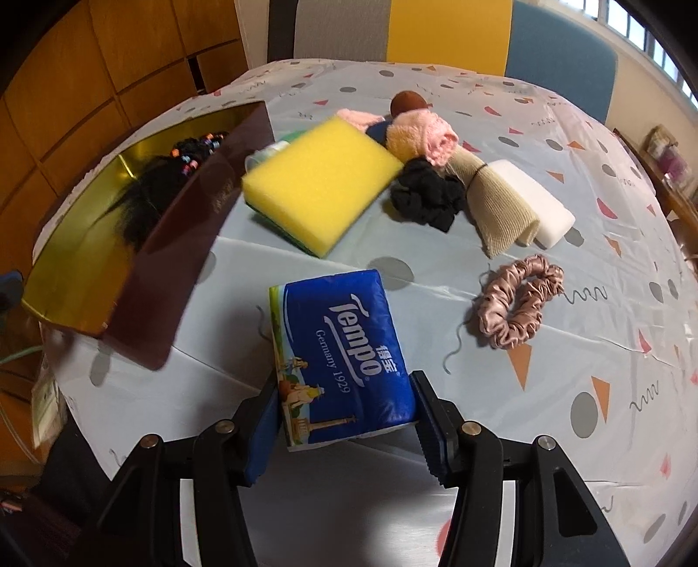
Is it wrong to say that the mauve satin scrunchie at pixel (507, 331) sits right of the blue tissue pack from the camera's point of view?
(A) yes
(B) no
B
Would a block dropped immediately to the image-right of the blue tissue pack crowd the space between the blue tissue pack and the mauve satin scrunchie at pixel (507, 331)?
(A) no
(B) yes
B
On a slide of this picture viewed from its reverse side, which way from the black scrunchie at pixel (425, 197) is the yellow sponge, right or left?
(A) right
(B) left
A
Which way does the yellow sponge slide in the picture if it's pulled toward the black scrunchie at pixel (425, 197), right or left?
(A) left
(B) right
B
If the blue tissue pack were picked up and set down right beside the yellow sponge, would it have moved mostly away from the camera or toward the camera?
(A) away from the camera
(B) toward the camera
A
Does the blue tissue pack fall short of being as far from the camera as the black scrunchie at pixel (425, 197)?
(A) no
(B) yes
B
